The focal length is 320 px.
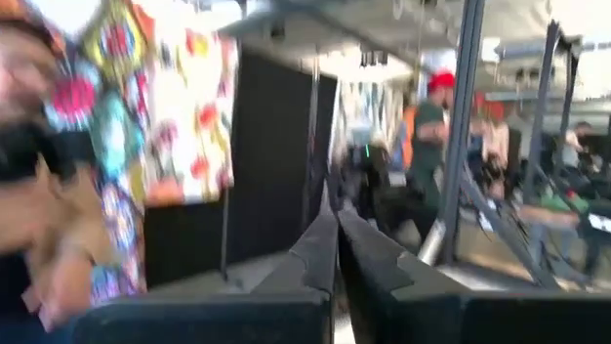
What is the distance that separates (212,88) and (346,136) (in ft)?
5.05

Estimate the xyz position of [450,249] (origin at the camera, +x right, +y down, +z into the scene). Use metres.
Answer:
(0.356, 0.190, 0.777)

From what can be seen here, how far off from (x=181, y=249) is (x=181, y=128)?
2.661 feet

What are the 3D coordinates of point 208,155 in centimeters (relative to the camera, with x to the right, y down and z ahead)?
(-62.0, -10.3, 201.7)

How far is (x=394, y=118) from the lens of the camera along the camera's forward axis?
11.701 ft

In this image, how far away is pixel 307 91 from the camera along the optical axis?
110.96 inches

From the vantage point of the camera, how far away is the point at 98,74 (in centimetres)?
146.4

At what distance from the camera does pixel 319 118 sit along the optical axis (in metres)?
2.96

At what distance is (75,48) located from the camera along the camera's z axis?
1.38m

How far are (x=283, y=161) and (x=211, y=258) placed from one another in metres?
0.96

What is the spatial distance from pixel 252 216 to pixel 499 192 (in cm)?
178.6

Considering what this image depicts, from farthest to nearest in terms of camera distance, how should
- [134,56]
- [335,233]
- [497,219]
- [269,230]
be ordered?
[269,230], [134,56], [497,219], [335,233]

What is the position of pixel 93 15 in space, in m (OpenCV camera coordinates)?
(-0.969, -0.715, 1.419)

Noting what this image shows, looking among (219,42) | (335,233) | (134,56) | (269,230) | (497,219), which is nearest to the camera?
(335,233)

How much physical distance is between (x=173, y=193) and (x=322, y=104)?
164.2 cm

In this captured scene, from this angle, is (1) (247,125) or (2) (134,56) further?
(1) (247,125)

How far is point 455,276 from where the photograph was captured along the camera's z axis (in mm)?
726

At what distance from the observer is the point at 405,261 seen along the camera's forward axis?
67 mm

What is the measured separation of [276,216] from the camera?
2744 millimetres

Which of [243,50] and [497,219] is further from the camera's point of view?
[243,50]

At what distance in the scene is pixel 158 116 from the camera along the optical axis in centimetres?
172.6

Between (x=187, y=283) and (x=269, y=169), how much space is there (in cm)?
103.7
